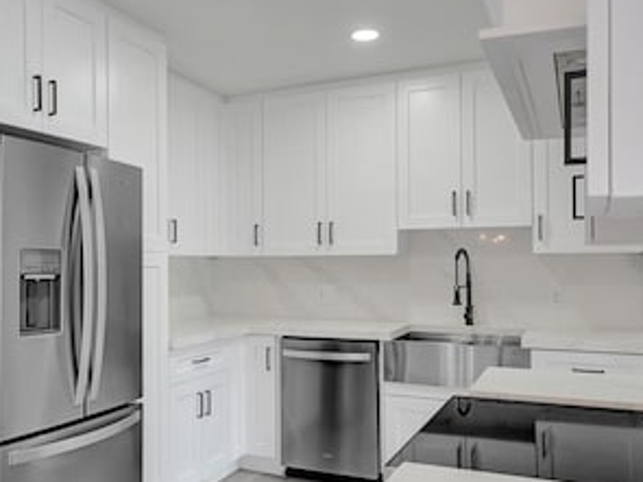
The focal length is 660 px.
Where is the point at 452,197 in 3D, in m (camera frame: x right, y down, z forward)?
(0.73, -0.24, 3.83)

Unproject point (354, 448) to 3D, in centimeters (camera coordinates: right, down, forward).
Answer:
(18, 119, 375)

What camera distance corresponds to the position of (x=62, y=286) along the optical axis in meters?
2.22

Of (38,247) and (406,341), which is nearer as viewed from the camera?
(38,247)

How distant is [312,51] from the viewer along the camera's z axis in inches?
140

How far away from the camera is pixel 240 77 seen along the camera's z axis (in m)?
3.99

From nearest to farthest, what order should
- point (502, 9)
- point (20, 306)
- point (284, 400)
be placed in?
point (502, 9), point (20, 306), point (284, 400)

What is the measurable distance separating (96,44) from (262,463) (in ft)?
8.44

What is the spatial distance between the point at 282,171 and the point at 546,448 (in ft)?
9.86

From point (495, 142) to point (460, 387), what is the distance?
1.36m

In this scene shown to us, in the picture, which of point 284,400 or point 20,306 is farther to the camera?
point 284,400

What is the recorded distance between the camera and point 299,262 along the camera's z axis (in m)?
4.59

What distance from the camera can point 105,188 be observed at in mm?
2434

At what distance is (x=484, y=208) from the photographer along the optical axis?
12.4 ft

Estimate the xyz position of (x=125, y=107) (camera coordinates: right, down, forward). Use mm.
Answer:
(-893, -598, 2929)

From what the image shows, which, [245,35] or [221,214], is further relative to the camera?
[221,214]

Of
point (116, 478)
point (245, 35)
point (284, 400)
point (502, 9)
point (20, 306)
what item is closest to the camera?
point (502, 9)

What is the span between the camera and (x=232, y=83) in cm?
412

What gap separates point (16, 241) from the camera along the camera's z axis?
2.06 meters

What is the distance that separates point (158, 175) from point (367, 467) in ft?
6.57

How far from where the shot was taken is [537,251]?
145 inches

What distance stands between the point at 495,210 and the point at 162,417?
83.3 inches

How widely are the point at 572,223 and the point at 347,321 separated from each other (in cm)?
153
